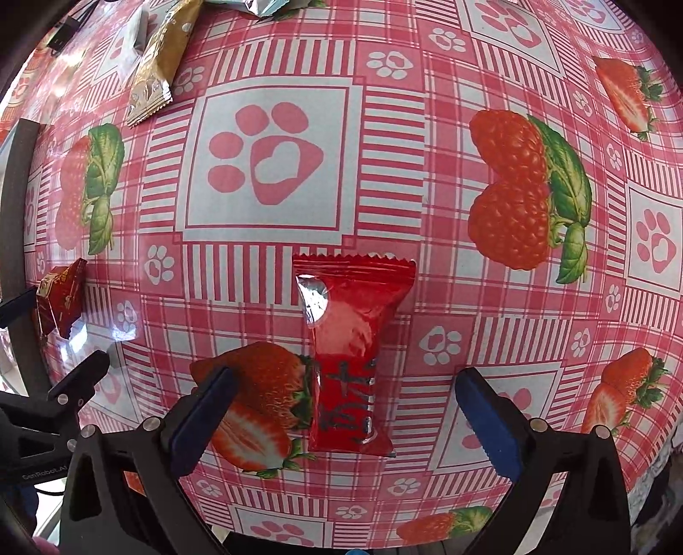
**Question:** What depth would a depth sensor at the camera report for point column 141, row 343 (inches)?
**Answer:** 5.1 in.

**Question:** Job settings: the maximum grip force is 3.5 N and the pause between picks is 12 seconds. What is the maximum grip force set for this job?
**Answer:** The maximum grip force is 3.5 N.

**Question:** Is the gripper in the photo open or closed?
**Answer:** The gripper is open, with its two fingers spread apart.

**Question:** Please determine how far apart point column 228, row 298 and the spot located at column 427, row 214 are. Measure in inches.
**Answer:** Roughly 4.2 in in a straight line.

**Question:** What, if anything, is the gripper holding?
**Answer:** The gripper is not holding anything.

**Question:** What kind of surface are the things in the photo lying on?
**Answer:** They are lying on a patterned tablecloth with paw prints, checks and pictures of fruit.

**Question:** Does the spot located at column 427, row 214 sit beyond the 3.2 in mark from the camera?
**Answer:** yes

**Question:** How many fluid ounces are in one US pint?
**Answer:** There are 16 US fluid ounces in one US pint.

